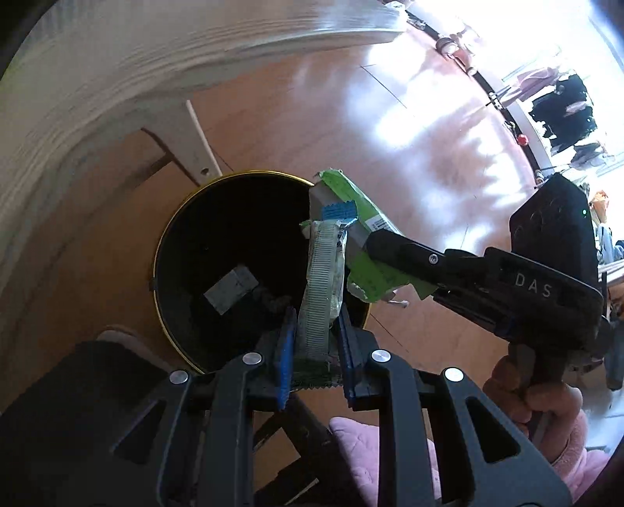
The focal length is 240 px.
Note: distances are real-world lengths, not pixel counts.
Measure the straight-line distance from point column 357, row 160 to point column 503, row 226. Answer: Just about 103.8cm.
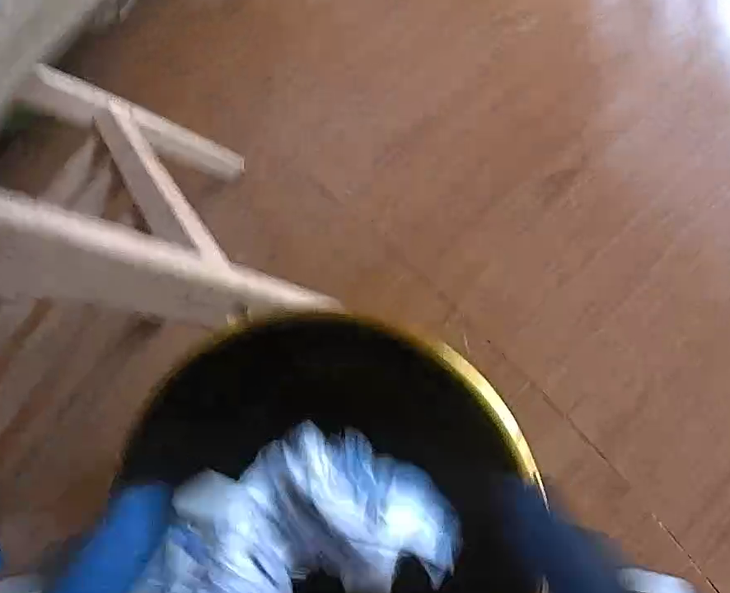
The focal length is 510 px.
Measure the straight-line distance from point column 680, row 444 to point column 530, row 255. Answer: Just about 12.7cm.
